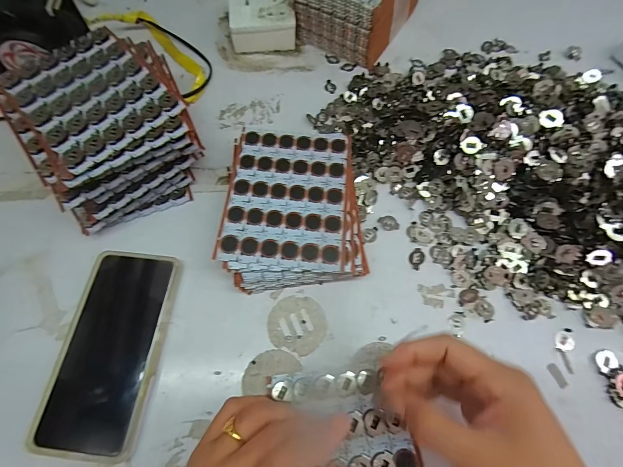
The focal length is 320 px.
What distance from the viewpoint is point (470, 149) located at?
0.335m

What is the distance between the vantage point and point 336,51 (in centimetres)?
44.7

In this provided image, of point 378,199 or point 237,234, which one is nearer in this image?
point 237,234

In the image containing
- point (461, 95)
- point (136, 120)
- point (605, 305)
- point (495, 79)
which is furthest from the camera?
point (495, 79)

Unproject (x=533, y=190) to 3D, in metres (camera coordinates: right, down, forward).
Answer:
(0.215, -0.042, 0.319)

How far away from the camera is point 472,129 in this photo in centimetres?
33.7

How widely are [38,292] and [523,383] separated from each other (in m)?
0.405

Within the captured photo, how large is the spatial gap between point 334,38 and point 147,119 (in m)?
0.285

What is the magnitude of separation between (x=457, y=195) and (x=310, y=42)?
0.303 m

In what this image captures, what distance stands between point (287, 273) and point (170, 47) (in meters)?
0.382

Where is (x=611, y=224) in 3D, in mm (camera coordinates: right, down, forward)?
(276, -9, 307)

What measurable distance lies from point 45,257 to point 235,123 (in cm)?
25.3

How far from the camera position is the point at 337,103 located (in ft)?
1.352

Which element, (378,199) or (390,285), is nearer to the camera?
(390,285)

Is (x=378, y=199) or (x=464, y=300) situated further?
(x=378, y=199)

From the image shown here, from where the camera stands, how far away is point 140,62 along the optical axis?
1.011 ft

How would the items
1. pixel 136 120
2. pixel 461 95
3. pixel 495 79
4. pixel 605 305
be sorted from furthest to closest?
pixel 495 79, pixel 461 95, pixel 605 305, pixel 136 120

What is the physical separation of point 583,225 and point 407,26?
0.366 meters

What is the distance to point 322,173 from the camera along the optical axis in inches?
12.69

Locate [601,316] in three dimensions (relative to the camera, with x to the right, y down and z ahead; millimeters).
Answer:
(268, 77, 310)

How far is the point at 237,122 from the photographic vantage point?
0.399 m

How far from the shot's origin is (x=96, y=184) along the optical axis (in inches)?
11.08

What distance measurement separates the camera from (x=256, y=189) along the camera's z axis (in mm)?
313
